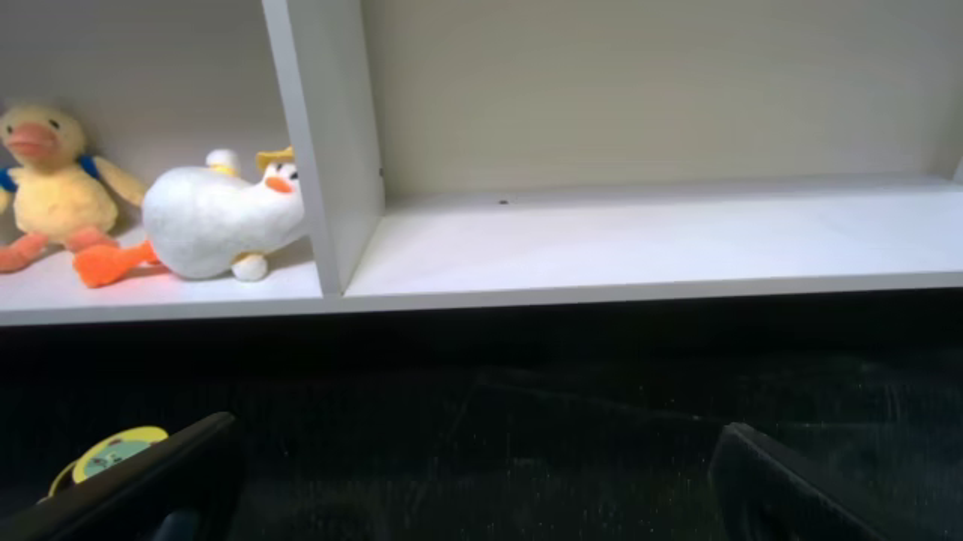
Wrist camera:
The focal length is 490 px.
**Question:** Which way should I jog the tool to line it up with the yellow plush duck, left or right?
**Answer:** left

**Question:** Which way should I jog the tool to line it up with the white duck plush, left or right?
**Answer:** left

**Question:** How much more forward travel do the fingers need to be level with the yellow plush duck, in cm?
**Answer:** approximately 28.2 cm

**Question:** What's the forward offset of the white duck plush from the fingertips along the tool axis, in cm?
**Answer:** approximately 21.9 cm

